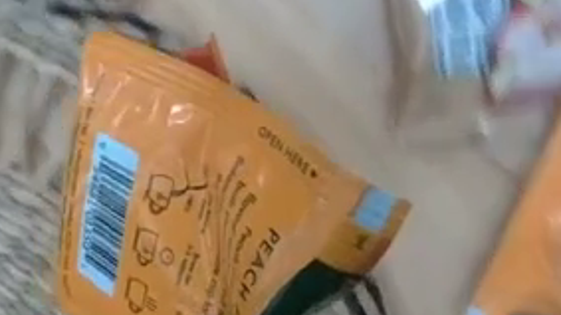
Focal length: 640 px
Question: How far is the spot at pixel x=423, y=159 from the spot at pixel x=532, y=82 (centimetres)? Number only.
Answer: 3.1

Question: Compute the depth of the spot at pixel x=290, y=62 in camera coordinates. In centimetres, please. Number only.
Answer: 18.3

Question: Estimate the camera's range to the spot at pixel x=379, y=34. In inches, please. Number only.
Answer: 7.0

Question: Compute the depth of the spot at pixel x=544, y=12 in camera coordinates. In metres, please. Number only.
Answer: 0.168

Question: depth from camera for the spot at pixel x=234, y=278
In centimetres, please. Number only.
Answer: 10.5

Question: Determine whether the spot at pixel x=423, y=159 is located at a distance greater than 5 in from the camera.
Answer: Yes

